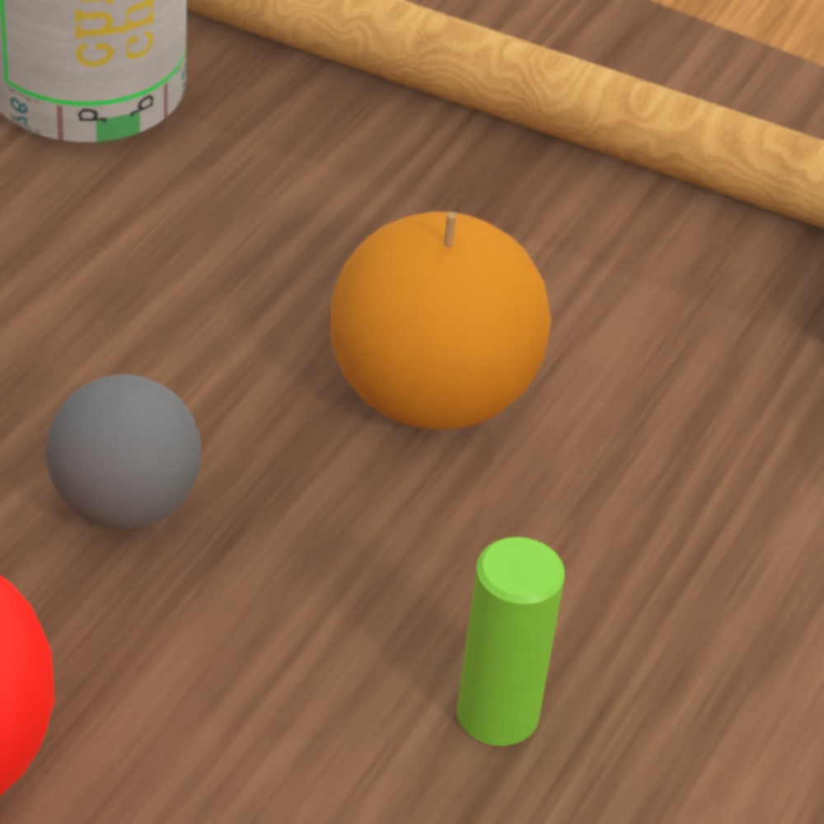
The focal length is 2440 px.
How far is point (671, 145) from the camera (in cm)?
73.7
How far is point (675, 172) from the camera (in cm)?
74.3
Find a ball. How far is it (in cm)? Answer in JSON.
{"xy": [124, 451], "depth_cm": 60.8}
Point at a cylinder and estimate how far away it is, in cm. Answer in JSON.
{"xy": [509, 639], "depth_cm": 56.5}
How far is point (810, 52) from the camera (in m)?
2.03
